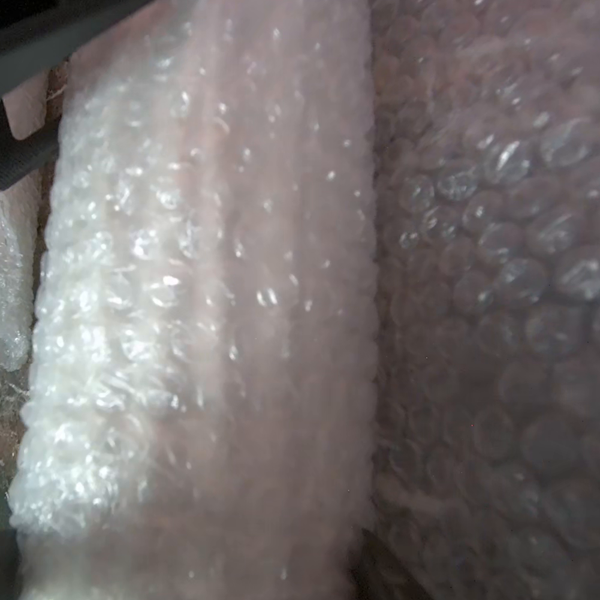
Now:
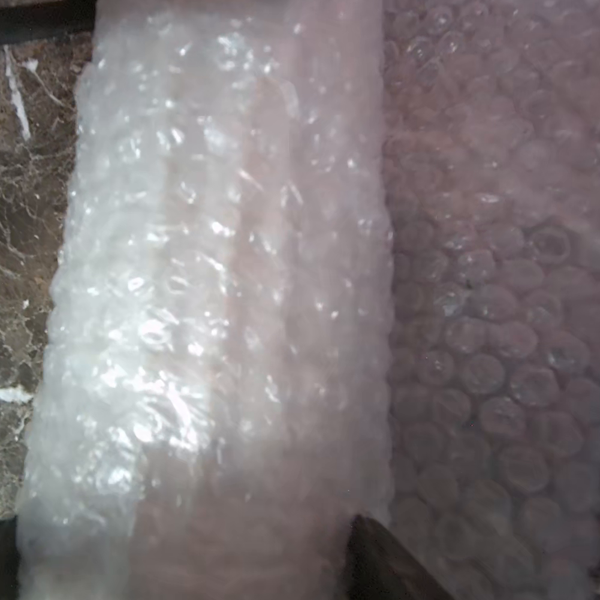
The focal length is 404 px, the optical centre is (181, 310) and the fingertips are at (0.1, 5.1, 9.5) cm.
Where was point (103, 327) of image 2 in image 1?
[60, 346]
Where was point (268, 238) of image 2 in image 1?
[202, 237]
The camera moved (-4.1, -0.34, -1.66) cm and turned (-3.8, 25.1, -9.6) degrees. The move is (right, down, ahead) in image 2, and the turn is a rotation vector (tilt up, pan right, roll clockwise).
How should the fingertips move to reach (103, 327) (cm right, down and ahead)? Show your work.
In image 1: (60, 346)
Lens distortion: small
With the camera's turn undone = (60, 346) rotated by (3.8, -25.1, 9.6) degrees = (-182, 281)
Shift in x = -182 - 103 = -285 px
Pixels from centre = -182 - 181 = -363 px
Depth = (focal length * move right - pixels from centre * move ahead) / shift = (404 * (-4.1) - (-363) * (-1.66)) / (-285) = (-1656.4 - 602.58) / (-285) = -2258.98 / (-285) = 7.9 cm
Right of the camera = (x - centre x) * depth / focal length = (103 - 181) * 7.9 / 404 = -1.5 cm
Down from the camera = (y - centre y) * depth / focal length = (327 - 310) * 7.9 / 404 = 0.3 cm
From the fingertips = (right, down, depth) - fingertips = (-1.5, 0.3, 7.9) - (0.1, 5.1, 9.5) = (-1.6, -4.8, -1.6) cm
Between the fingers? no
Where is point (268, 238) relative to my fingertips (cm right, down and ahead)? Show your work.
In image 1: (202, 237)
Lens distortion: small
With the camera's turn undone = (202, 237) rotated by (3.8, -25.1, 9.6) degrees = (33, 192)
Shift in x = 33 - 268 = -235 px
Pixels from centre = 33 - 181 = -148 px
Depth = (focal length * move right - pixels from centre * move ahead) / shift = (404 * (-4.1) - (-148) * (-1.66)) / (-235) = (-1656.4 - 245.68) / (-235) = -1902.08 / (-235) = 8.1 cm
Right of the camera ~ 1.8 cm
Down from the camera ~ -1.3 cm
From the fingertips = (right, down, depth) - fingertips = (1.8, -1.3, 8.1) - (0.1, 5.1, 9.5) = (1.7, -6.4, -1.4) cm
Between the fingers? no
